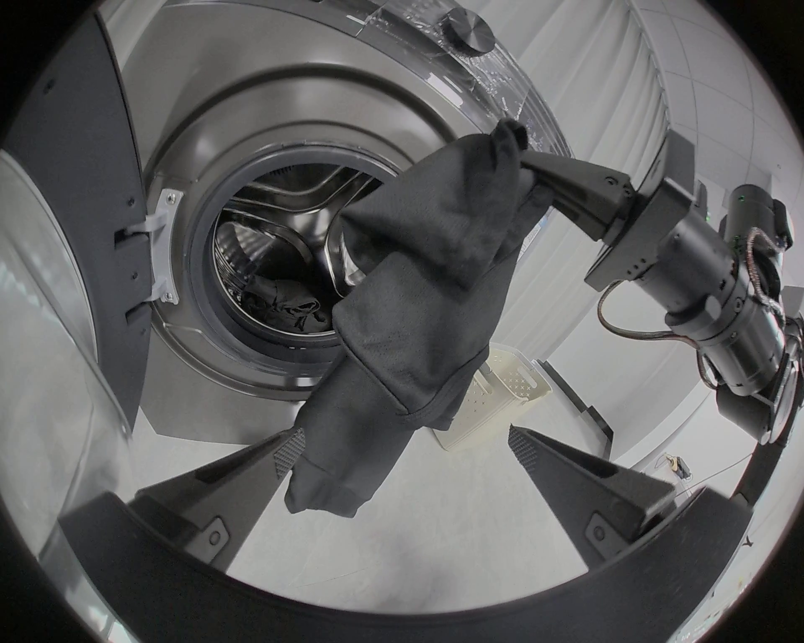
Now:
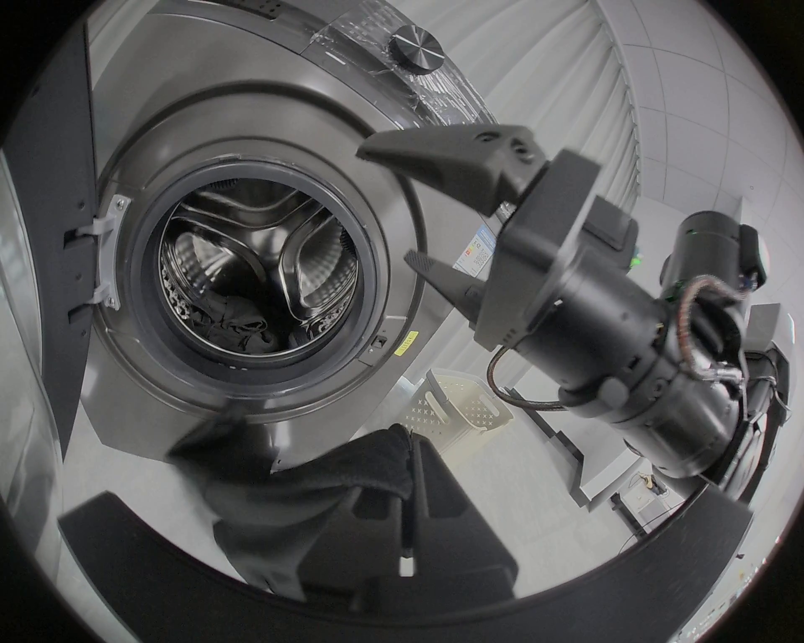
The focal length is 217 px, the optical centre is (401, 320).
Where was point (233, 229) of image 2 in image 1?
[274, 214]
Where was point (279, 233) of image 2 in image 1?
[323, 214]
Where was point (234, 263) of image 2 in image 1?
[278, 248]
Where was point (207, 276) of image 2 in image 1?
[252, 262]
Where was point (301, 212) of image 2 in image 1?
[343, 192]
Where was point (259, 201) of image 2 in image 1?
[299, 185]
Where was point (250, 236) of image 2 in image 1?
[292, 220]
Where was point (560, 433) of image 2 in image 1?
[591, 408]
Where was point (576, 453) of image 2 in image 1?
[606, 429]
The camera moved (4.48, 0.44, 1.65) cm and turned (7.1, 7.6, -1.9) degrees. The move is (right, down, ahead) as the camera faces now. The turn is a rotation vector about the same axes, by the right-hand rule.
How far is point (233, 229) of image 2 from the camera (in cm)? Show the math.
In image 1: (274, 214)
Lens distortion: too large to triangulate
Depth by eye: about 38.3 cm
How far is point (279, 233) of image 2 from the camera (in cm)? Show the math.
In image 1: (323, 214)
Lens distortion: too large to triangulate
Depth by eye: about 43.3 cm
